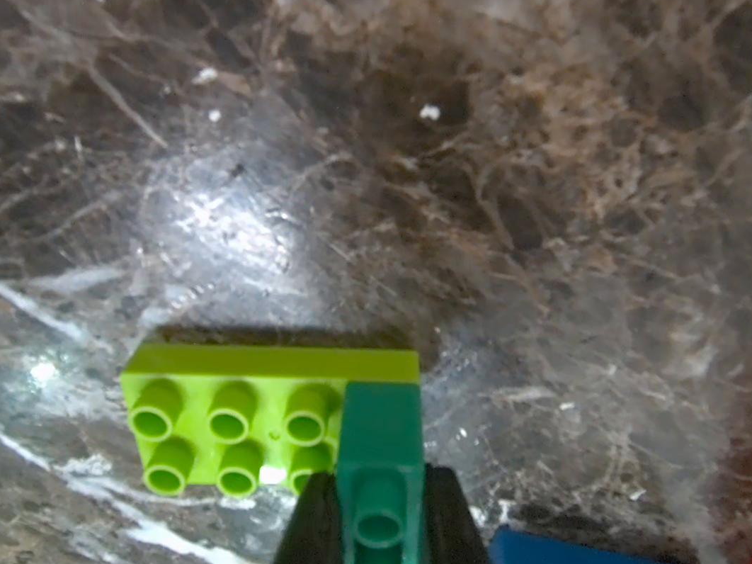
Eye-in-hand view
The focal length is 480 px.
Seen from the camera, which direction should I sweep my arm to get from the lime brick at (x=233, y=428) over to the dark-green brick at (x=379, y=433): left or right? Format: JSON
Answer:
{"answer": "right"}
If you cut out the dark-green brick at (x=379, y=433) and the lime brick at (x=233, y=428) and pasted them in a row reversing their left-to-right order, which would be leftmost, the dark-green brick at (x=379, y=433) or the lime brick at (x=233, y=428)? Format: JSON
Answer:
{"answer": "the dark-green brick"}
